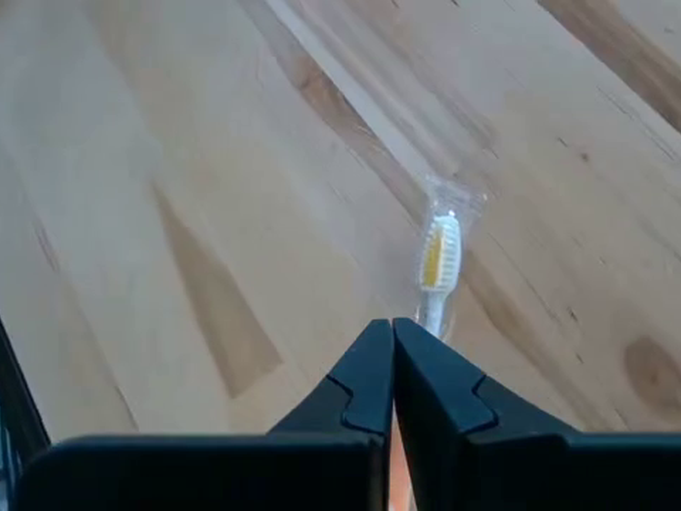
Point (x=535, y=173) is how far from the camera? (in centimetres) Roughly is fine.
Point (x=535, y=173) sits about 18 cm away.
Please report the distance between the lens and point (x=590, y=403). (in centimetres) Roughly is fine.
It's about 17 cm away.
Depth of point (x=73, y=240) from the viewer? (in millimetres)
Around 258 mm.
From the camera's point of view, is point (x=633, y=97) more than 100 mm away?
yes
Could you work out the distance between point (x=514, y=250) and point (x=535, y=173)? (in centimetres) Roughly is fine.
Somewhere around 3 cm.
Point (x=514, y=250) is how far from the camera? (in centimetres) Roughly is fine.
I'd say 18 cm.
